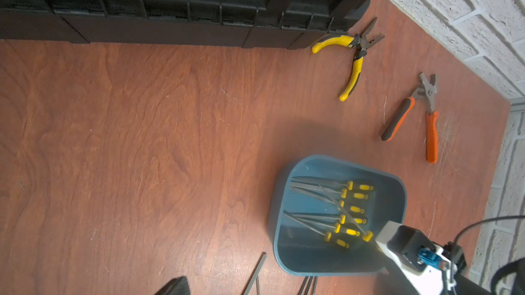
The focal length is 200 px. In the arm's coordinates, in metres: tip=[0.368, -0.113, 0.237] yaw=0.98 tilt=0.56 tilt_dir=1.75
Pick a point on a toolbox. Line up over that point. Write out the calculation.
Toolbox: at (306, 256)
Where the gripper would land: (221, 192)
Offset right in the image ≈ 0.126 m
Offset up in the image ≈ -0.105 m
Image right, in the arm's axes = (cos(yaw), sin(yaw)) = (cos(0.98), sin(0.98)) = (0.557, 0.830)
Image up, in the arm's axes = (-sin(yaw), cos(yaw)) = (-0.830, 0.557)
Move = offset right · image right + offset up · image up = 0.126 · (0.557, 0.830) + (-0.105) · (-0.830, 0.557) = (0.157, 0.046) m
New position = tip + move = (0.368, -0.113) + (0.157, 0.046) = (0.525, -0.067) m
Distance to move = √(0.157² + 0.046²) = 0.164 m
Lined up already (within 0.02 m)? 0.164 ≥ 0.02, so no
